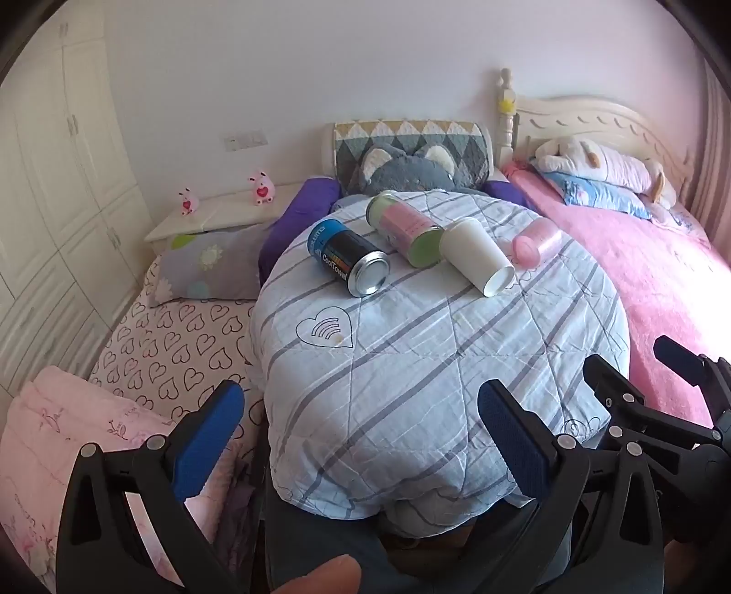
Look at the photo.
point [229, 183] z distance from camera = 55.3 inches
which farther point [384, 226] vs point [207, 164] = Point [207, 164]
farther object (point [400, 162] | point [585, 257]) = Point [400, 162]
range offset point [482, 166] behind point [440, 497] = 31.3 inches
point [207, 164]–point [384, 226] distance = 57.9 inches
Distance (point [585, 257], point [229, 183]) = 65.2 inches
